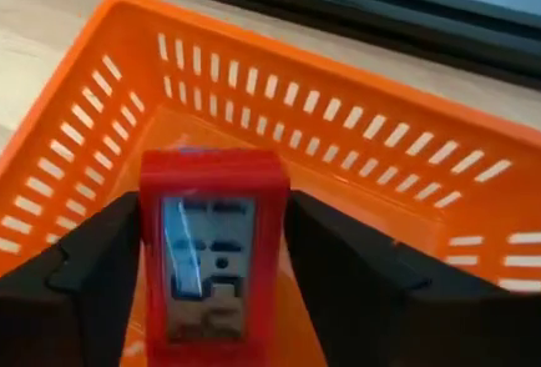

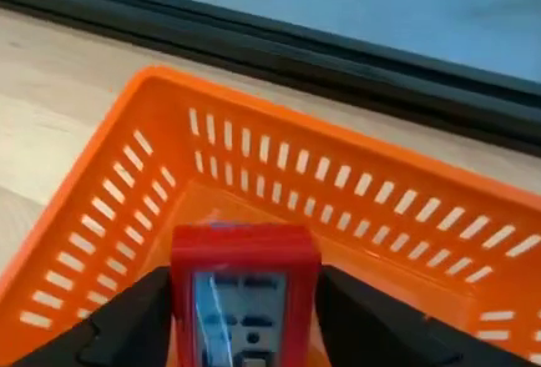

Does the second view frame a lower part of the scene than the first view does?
No.

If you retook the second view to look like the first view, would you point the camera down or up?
Down.

